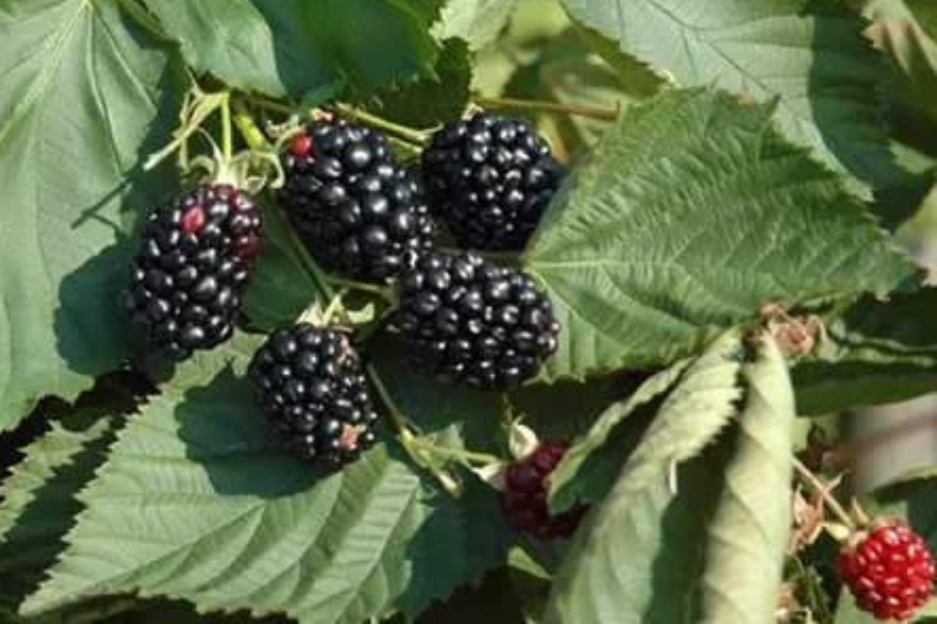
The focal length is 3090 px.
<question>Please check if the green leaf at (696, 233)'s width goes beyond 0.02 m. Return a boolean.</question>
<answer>true</answer>
